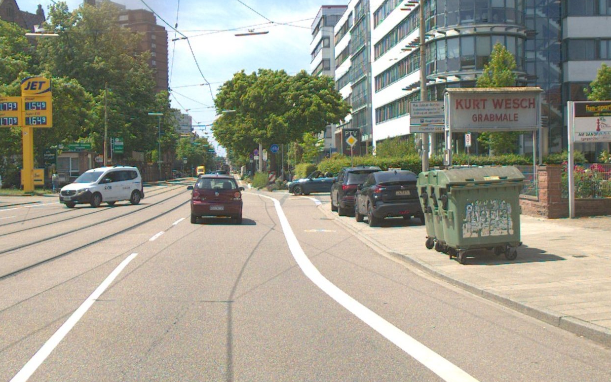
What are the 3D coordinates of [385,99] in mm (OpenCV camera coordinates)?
(7590, -8238, 75902)

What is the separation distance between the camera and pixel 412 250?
50.4 feet

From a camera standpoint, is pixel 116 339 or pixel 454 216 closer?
pixel 116 339

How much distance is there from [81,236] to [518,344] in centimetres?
1452

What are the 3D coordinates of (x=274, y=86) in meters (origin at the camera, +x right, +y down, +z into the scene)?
(-2.33, -7.57, 60.27)

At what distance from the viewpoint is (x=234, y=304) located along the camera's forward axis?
377 inches

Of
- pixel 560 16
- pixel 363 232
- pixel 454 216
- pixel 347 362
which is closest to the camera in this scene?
pixel 347 362

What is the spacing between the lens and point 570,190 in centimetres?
2065

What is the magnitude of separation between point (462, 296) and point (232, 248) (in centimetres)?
732

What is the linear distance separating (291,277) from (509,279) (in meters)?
3.13

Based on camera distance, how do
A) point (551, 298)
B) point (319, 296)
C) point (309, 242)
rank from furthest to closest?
point (309, 242) → point (319, 296) → point (551, 298)

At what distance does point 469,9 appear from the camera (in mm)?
56098

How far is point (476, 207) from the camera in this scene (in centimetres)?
1286

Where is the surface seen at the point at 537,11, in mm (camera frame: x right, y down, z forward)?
(17359, -12814, 60146)

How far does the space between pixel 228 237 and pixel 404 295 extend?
9545 mm

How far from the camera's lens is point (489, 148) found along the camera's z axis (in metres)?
56.3

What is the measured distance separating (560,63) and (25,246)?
166 feet

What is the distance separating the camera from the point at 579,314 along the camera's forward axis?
838cm

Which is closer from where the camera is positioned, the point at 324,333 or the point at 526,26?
the point at 324,333

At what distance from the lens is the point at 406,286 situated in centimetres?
1103

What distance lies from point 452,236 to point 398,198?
9603 mm

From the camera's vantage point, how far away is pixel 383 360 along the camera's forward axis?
267 inches

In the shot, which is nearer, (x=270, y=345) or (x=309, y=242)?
(x=270, y=345)
